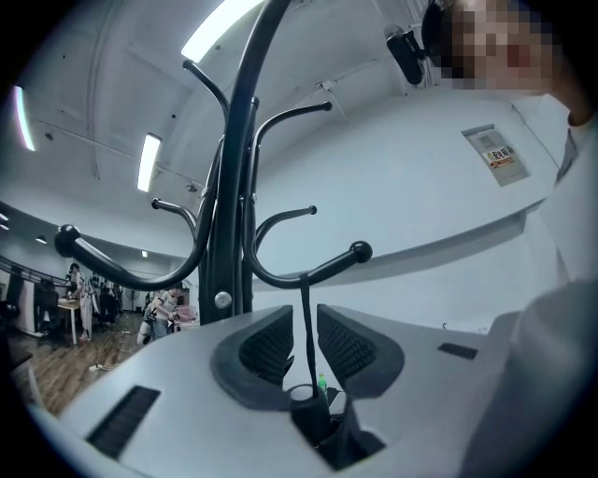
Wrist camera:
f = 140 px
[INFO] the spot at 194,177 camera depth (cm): 210
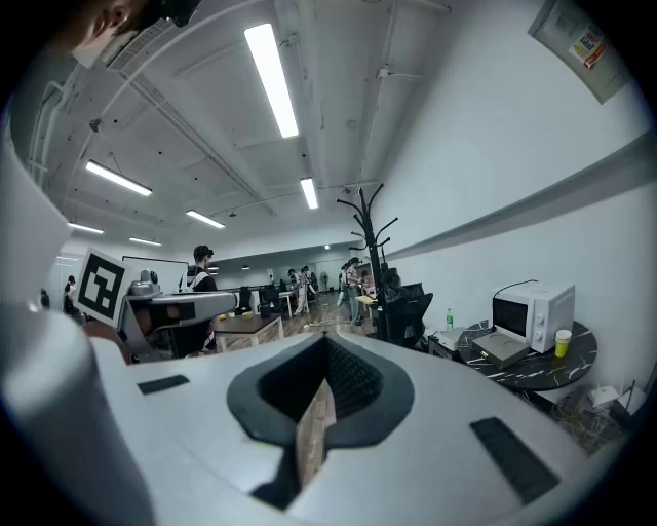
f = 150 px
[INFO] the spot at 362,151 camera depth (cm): 219
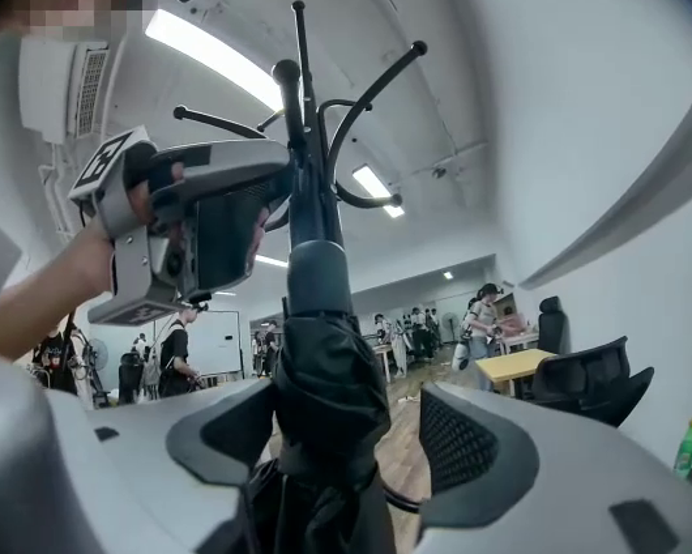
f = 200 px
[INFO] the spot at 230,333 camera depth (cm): 263
